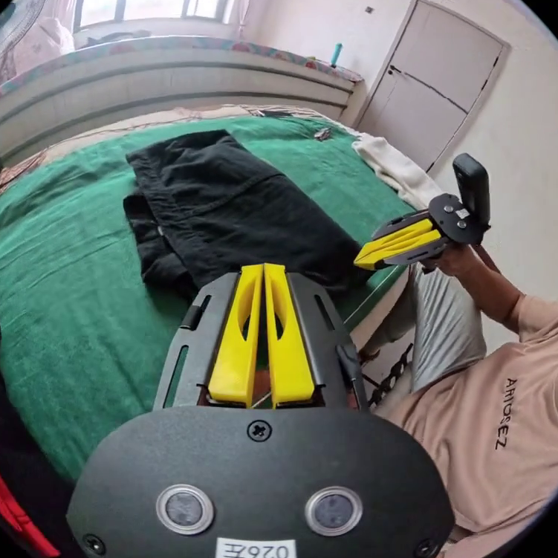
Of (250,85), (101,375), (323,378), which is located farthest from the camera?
(250,85)

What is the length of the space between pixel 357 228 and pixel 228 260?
330mm

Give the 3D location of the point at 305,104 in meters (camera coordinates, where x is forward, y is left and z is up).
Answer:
(1.663, -0.296, 1.758)

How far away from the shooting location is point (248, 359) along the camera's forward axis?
72 millimetres

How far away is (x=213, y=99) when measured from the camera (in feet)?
3.715

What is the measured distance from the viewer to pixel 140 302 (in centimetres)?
25.4

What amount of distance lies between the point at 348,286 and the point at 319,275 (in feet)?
0.203

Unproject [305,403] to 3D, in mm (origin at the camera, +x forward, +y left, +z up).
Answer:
(64, -9, -42)

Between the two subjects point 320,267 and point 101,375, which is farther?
point 320,267

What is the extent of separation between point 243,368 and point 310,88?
2.398 meters

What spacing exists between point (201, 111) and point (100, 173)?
0.534m

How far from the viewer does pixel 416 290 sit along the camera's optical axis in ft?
1.610

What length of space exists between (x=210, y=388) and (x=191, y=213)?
0.343 metres

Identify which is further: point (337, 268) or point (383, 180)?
point (383, 180)

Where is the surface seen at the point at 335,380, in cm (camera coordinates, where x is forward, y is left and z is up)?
(6.7, -2.0, -3.5)

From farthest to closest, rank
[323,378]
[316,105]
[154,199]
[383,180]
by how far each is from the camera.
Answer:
[316,105] > [383,180] > [154,199] > [323,378]

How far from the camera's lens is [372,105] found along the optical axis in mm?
1749

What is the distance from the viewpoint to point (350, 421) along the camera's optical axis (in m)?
0.050

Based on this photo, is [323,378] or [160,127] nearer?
[323,378]

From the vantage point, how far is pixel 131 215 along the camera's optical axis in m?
0.306

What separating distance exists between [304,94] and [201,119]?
1.619 metres

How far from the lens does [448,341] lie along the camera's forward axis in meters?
0.401

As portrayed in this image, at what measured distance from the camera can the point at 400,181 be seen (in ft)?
2.237
